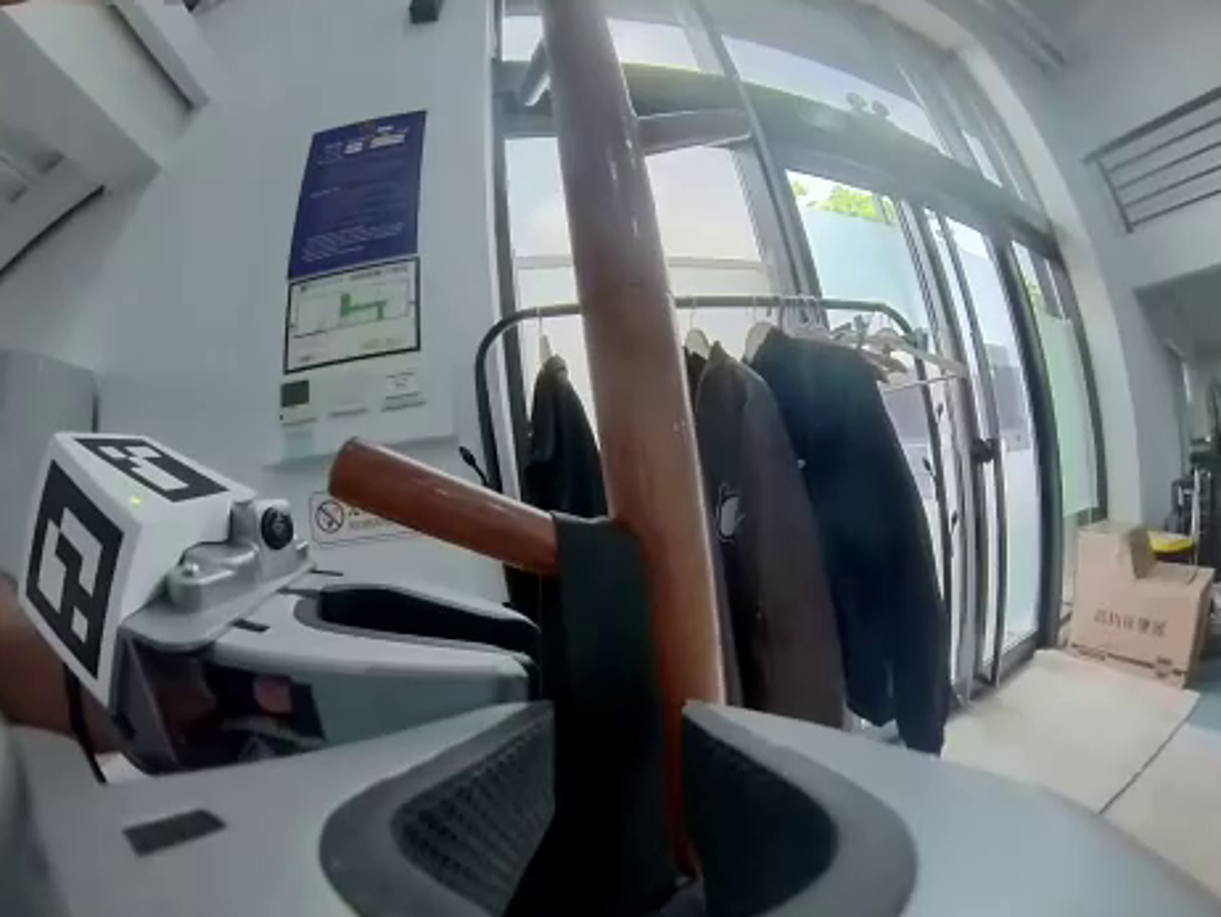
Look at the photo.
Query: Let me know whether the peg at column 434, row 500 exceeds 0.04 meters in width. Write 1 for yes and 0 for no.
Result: 0
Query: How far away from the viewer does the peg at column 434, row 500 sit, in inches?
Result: 3.7 inches
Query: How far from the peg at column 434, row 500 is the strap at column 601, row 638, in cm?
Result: 5.8 centimeters
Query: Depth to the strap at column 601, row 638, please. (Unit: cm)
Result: 10.8 centimeters
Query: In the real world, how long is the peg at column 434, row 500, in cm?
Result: 6.4 centimeters
